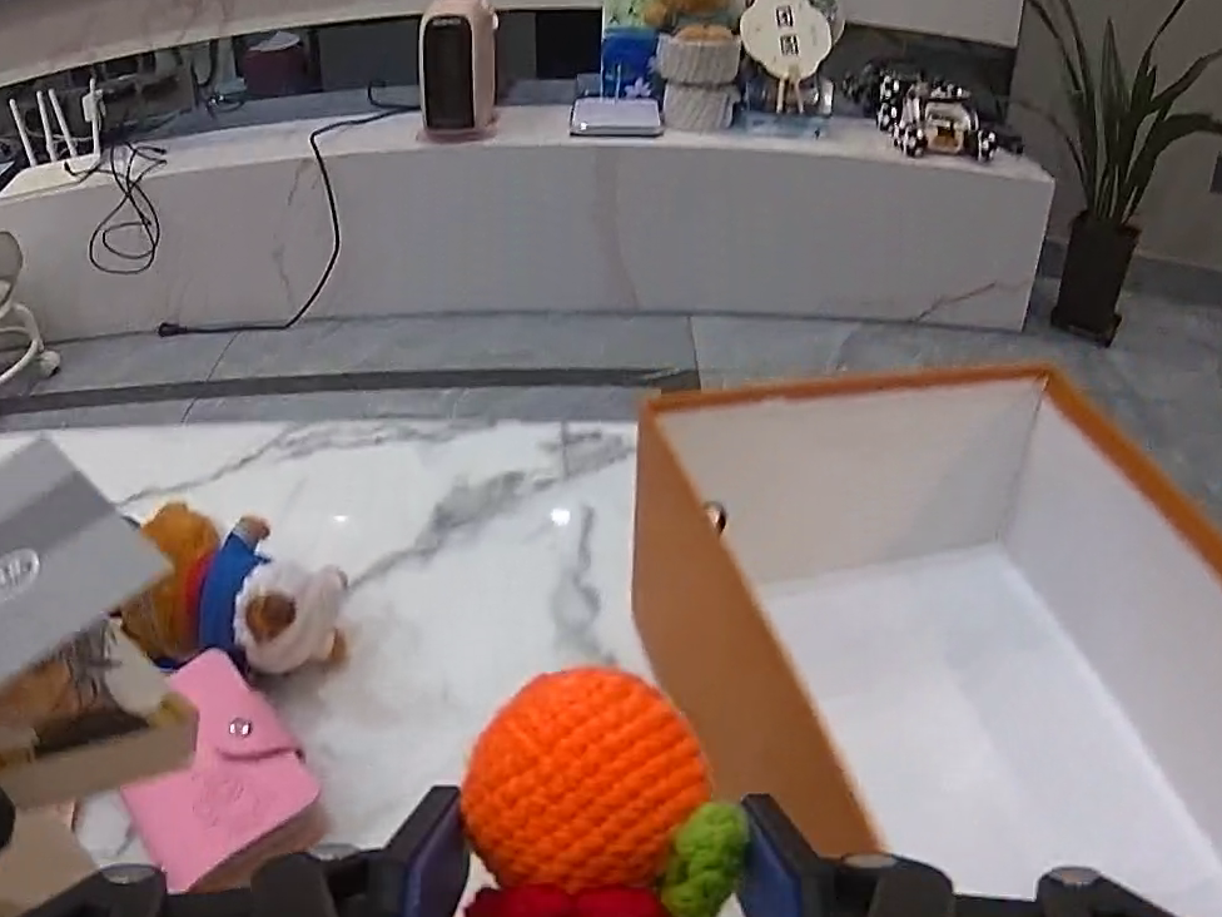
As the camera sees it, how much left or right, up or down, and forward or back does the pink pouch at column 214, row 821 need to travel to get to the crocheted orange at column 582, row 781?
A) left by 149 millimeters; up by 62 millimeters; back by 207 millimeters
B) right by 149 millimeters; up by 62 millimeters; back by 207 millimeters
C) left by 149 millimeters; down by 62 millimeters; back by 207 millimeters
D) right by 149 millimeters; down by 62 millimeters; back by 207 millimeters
B)

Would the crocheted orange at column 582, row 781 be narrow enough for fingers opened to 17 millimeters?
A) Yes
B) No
B)

